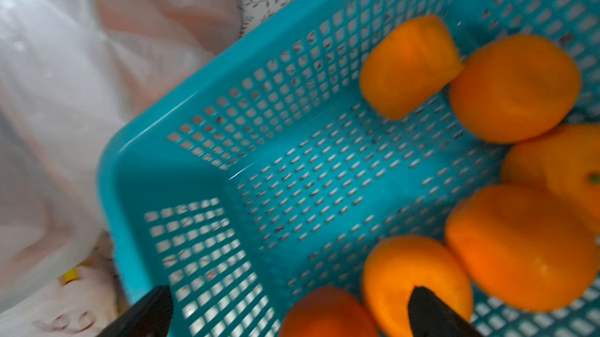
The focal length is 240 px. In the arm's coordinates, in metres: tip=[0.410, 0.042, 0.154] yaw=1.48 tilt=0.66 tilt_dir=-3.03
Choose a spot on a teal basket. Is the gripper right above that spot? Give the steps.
Teal basket: at (258, 180)
Where the gripper would land: (316, 249)
Offset right in the picture ≈ -0.057 m
Offset up in the picture ≈ 0.061 m
Picture right, in the arm's axes = (cos(yaw), sin(yaw)) = (cos(1.48), sin(1.48)) = (0.091, 0.996)
Picture up, in the arm's axes = (-sin(yaw), cos(yaw)) = (-0.996, 0.091)
Move = offset right × picture right + offset up × picture up = -0.057 × (0.091, 0.996) + 0.061 × (-0.996, 0.091) = (-0.066, -0.051) m
Target = tip + move = (0.410, 0.042) + (-0.066, -0.051) = (0.344, -0.009) m
Distance to move = √((-0.066)² + (-0.051)²) = 0.083 m
Lined up (within 0.02 m)? 0.083 ≥ 0.02, so no
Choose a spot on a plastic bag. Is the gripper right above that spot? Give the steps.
Plastic bag: at (82, 37)
Where the gripper would land: (316, 249)
Offset right in the picture ≈ -0.108 m
Offset up in the picture ≈ 0.114 m
Picture right, in the arm's axes = (cos(yaw), sin(yaw)) = (cos(1.48), sin(1.48)) = (0.091, 0.996)
Picture up, in the arm's axes = (-sin(yaw), cos(yaw)) = (-0.996, 0.091)
Move = offset right × picture right + offset up × picture up = -0.108 × (0.091, 0.996) + 0.114 × (-0.996, 0.091) = (-0.123, -0.097) m
Target = tip + move = (0.410, 0.042) + (-0.123, -0.097) = (0.287, -0.055) m
Distance to move = √((-0.123)² + (-0.097)²) = 0.157 m
Lined up (within 0.02 m)? 0.157 ≥ 0.02, so no
